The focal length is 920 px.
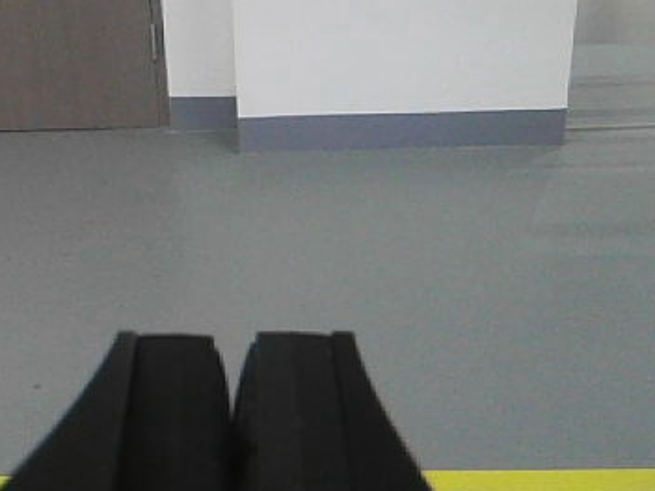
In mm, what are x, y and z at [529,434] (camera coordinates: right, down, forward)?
(321, 301, 1558)

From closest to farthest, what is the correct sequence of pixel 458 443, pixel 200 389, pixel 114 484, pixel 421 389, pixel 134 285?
pixel 114 484 → pixel 200 389 → pixel 458 443 → pixel 421 389 → pixel 134 285

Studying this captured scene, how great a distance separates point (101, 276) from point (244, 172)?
2.172ft

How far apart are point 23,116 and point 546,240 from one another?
5.496ft

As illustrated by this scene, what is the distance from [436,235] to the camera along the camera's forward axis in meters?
2.203

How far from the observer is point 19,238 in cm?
219.4

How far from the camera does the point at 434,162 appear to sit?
2605 mm

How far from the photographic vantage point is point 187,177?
254.0 centimetres

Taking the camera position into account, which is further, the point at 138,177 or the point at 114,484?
the point at 138,177

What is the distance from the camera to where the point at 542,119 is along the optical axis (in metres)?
2.712

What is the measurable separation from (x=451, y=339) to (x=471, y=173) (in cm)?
83.4

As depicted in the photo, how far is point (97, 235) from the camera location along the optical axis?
2.212 m

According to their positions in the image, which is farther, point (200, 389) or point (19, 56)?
point (19, 56)

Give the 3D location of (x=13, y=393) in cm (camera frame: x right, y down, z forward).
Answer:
(-56.5, 26.7, 164.2)

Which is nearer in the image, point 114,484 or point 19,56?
point 114,484

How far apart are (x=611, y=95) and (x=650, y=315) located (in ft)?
3.565

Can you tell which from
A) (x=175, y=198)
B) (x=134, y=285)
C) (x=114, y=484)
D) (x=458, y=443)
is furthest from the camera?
(x=175, y=198)

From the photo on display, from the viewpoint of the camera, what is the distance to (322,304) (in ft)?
6.291

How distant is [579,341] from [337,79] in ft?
3.710

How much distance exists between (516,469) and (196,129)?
1.732 m

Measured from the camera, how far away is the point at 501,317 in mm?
1882

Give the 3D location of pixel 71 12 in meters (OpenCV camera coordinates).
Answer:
(-0.784, -0.716, 2.715)

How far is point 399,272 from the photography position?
204.2cm
